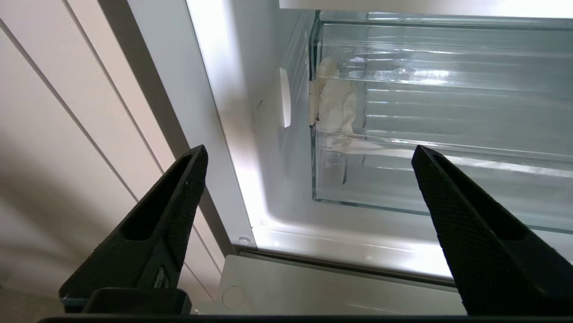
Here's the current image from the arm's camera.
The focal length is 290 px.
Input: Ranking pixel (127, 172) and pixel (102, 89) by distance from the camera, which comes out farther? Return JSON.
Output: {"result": "pixel (127, 172)"}
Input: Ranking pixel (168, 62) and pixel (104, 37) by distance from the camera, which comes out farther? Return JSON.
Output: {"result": "pixel (104, 37)"}
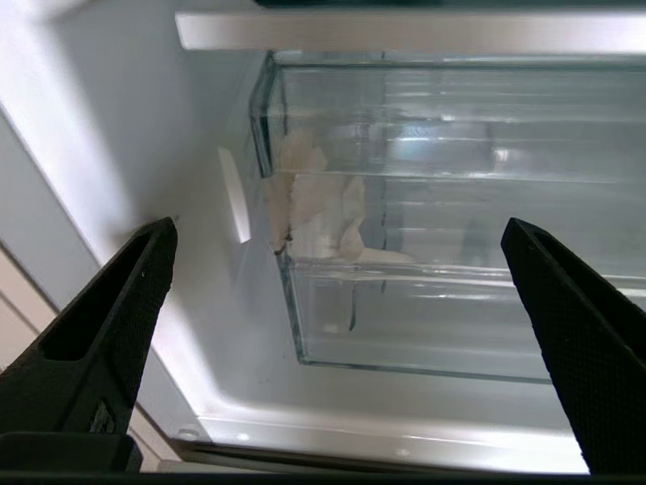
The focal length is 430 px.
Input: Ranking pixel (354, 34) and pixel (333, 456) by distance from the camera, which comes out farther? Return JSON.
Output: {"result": "pixel (333, 456)"}
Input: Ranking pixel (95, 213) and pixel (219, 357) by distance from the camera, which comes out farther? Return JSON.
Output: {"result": "pixel (219, 357)"}
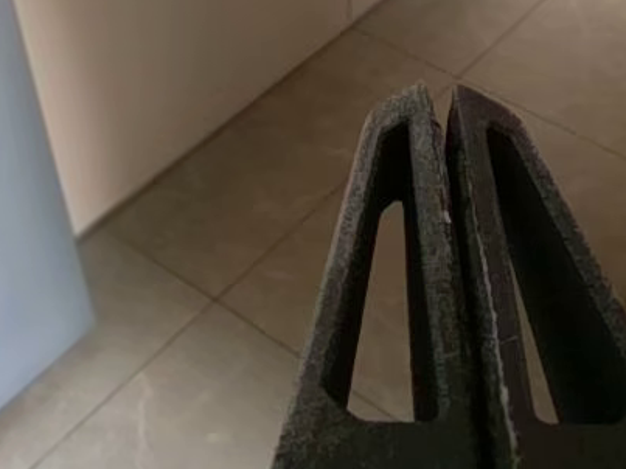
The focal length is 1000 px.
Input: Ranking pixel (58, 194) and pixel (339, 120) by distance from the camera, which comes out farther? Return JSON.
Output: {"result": "pixel (339, 120)"}
